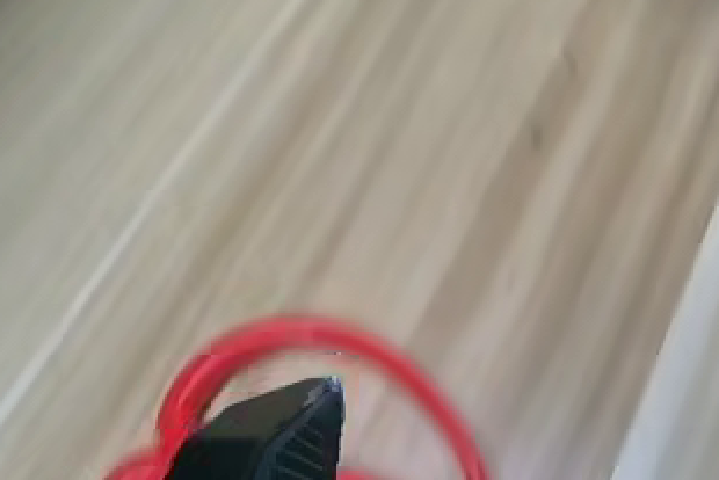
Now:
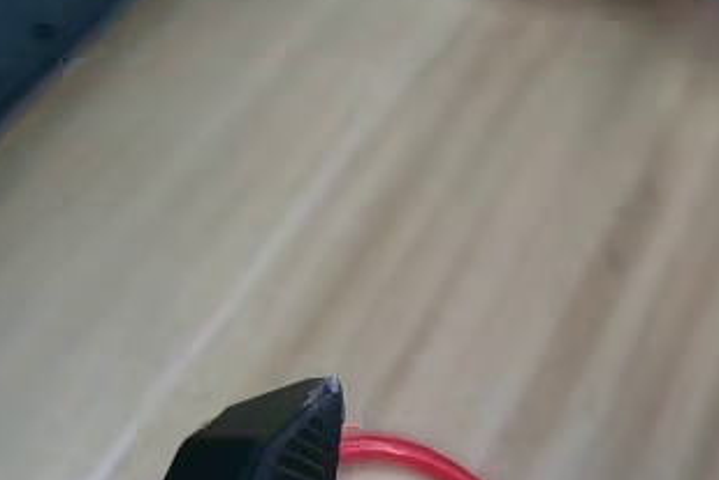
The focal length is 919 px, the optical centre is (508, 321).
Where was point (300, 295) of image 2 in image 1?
[223, 186]
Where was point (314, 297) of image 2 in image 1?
[237, 188]
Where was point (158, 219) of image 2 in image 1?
[78, 117]
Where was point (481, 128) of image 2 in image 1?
[402, 11]
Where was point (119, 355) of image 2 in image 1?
[45, 254]
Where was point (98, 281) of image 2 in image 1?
[21, 182]
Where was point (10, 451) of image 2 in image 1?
out of view
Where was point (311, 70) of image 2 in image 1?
out of view
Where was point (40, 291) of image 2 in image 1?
out of view
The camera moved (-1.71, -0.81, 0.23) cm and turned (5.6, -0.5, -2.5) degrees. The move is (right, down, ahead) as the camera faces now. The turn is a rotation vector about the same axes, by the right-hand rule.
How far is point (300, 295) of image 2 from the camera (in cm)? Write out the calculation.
Same point in image 1: (223, 186)
Lens distortion: small
Corrected for the turn = (223, 186) rotated by (-5.6, 0.5, 2.5) degrees = (239, 265)
Disparity in x = 239 − 300 = -61 px
Pixels from centre = 239 − 508 = -269 px
Depth = (focal length × move right − pixels from centre × move ahead) ÷ disparity = (919 × (-1.71) − (-269) × 0.23) ÷ (-61) = (-1571.49 − (-61.87)) ÷ (-61) = -1509.62 ÷ (-61) = 24.7 cm
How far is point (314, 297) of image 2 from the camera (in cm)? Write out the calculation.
Same point in image 1: (237, 188)
Lens distortion: small
Corrected for the turn = (237, 188) rotated by (-5.6, 0.5, 2.5) degrees = (252, 268)
Disparity in x = 252 − 314 = -62 px
Pixels from centre = 252 − 508 = -256 px
Depth = (focal length × move right − pixels from centre × move ahead) ÷ disparity = (919 × (-1.71) − (-256) × 0.23) ÷ (-62) = (-1571.49 − (-58.88)) ÷ (-62) = -1512.61 ÷ (-62) = 24.4 cm
